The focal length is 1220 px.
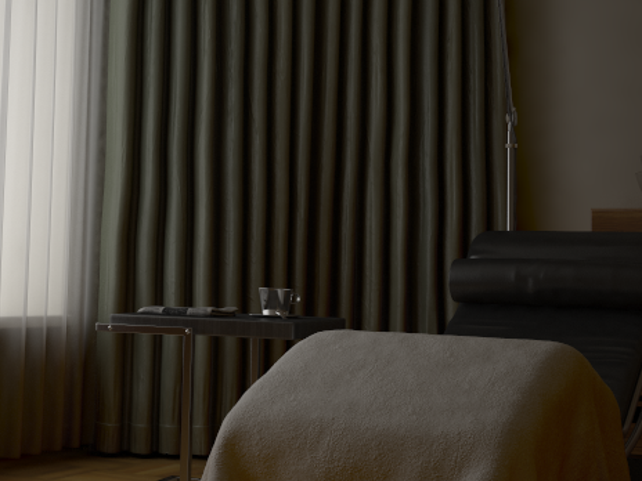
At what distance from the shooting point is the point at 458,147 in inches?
181

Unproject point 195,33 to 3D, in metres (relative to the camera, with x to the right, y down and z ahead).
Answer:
(-0.44, -0.74, 4.31)

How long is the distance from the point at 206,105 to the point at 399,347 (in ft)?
5.90

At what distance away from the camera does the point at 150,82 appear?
4212 mm

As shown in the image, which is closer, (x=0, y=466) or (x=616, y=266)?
(x=616, y=266)

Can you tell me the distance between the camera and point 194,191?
4.27 meters

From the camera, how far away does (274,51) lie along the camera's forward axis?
4405mm

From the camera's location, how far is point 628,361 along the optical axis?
3367 mm

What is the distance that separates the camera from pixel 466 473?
7.45 feet

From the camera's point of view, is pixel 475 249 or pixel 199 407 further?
pixel 199 407

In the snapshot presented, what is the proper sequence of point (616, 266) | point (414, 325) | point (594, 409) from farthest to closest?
point (414, 325) → point (616, 266) → point (594, 409)

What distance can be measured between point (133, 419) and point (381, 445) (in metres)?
1.99

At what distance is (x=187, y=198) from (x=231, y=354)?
568 mm

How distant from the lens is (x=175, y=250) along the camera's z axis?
4.22m

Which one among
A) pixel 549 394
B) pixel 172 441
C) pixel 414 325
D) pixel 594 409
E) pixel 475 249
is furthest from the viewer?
pixel 414 325

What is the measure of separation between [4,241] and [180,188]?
0.69 meters

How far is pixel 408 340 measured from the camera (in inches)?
108

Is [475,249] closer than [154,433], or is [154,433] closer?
[475,249]

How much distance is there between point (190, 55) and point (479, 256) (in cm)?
124

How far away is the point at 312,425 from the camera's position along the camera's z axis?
2.43 m

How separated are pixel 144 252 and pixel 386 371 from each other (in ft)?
5.89

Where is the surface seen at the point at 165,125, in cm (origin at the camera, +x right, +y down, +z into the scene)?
(-55, -41, 429)

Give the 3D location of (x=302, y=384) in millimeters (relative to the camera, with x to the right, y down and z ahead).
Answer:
(-41, 298, 2574)
